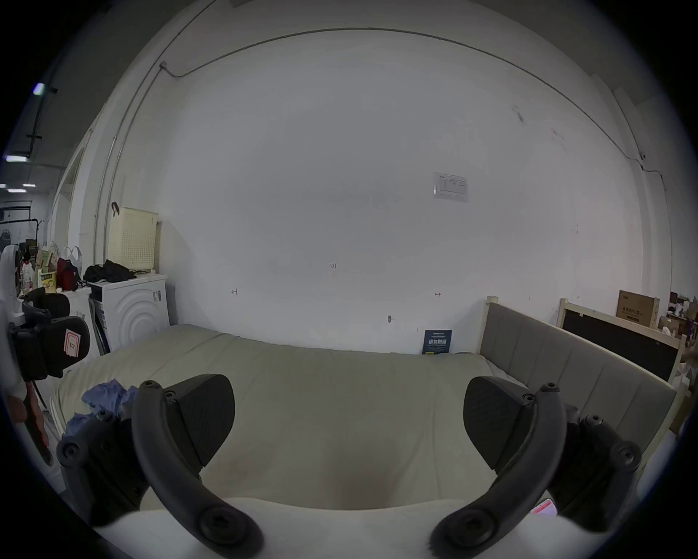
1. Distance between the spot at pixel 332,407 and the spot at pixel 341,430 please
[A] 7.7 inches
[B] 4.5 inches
[B]
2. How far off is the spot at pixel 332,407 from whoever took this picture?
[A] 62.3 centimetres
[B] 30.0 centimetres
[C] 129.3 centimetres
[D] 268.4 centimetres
[A]
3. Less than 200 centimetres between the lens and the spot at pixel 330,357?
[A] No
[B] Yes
[B]
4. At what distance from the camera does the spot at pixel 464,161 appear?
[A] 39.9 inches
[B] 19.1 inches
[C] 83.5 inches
[A]
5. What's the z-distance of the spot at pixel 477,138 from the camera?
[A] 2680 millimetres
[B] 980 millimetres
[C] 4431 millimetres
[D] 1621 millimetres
[B]
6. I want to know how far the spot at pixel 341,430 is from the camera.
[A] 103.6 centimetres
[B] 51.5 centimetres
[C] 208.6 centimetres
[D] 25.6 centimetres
[B]
